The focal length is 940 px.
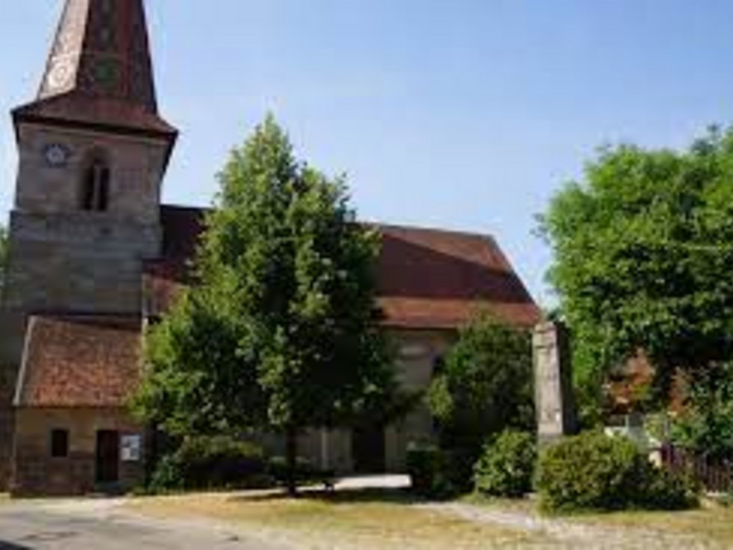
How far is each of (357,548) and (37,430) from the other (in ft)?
63.4

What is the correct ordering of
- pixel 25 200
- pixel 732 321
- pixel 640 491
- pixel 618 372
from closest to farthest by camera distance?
pixel 640 491, pixel 732 321, pixel 618 372, pixel 25 200

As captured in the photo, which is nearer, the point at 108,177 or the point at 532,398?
the point at 532,398

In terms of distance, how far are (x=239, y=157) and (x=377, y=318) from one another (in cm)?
597

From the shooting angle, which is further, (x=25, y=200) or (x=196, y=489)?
(x=25, y=200)

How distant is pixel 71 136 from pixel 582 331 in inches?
827

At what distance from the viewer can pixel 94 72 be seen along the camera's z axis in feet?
122

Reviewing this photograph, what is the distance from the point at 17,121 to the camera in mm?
35478

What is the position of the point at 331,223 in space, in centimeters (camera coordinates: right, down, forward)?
(-95, -137, 2526)

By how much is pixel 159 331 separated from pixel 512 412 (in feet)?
32.0

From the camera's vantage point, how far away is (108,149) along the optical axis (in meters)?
37.0

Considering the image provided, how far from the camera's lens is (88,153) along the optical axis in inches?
1450

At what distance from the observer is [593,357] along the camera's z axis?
27.9 m

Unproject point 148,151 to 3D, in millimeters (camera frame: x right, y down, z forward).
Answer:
(-8629, -4862, 37278)

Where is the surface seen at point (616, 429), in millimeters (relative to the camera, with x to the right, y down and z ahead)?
(6728, 4150, 25418)

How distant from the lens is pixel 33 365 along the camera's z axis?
3163cm

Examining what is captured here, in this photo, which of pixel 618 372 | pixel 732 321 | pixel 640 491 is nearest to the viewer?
pixel 640 491

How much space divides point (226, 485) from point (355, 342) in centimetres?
827

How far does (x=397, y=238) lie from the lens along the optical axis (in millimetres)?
43037

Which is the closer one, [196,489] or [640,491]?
[640,491]

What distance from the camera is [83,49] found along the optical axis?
37299 millimetres

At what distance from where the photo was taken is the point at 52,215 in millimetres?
35858

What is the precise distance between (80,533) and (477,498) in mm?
9359
